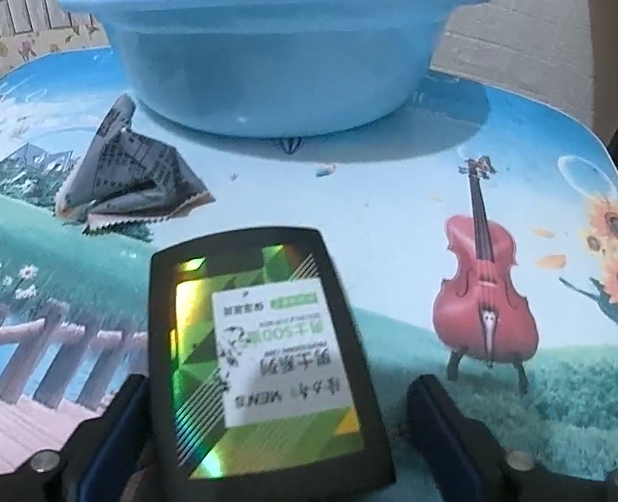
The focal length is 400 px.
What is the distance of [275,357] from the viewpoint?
104 mm

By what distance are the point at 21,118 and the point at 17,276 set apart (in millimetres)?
179

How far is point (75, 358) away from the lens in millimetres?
122

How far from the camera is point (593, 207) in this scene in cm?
19.5

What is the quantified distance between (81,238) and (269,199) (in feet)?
0.29

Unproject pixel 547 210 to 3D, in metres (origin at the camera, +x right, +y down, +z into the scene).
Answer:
(0.128, -0.023, 0.188)

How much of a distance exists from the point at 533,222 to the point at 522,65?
0.62 metres

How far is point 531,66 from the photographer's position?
61.3cm

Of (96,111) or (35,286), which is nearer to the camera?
(35,286)

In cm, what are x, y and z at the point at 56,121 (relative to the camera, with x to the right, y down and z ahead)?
(-17.6, -9.4, 23.3)

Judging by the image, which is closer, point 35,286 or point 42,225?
point 35,286

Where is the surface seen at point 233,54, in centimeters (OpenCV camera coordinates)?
(-3.0, -8.1, 15.0)

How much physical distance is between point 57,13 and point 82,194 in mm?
923

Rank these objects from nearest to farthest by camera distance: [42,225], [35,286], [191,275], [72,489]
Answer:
1. [72,489]
2. [191,275]
3. [35,286]
4. [42,225]

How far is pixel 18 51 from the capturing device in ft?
2.58

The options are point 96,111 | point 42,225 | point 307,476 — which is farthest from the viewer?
point 96,111

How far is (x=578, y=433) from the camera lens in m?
0.11

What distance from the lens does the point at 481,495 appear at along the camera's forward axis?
2.52 inches

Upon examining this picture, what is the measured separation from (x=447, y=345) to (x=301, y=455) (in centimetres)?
7.1

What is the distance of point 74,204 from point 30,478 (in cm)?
12.7

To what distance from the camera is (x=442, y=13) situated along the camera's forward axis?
156mm

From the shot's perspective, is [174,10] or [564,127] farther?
[564,127]

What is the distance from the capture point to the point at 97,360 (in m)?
0.12
